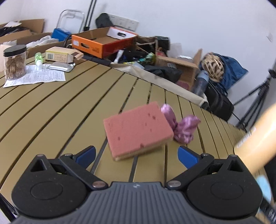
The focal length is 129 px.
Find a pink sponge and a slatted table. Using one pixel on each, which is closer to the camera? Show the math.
Pink sponge: at (138, 129), depth: about 20.4 cm
Slatted table: at (51, 110), depth: about 23.2 cm
Compare the depths: 20.4 < 23.2
Answer: pink sponge
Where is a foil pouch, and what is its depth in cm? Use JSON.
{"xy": [60, 66], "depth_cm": 36.2}
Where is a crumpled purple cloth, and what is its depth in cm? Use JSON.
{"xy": [183, 127], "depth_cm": 26.6}
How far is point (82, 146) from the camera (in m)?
0.202
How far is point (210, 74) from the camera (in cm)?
81.5
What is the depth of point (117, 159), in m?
0.197
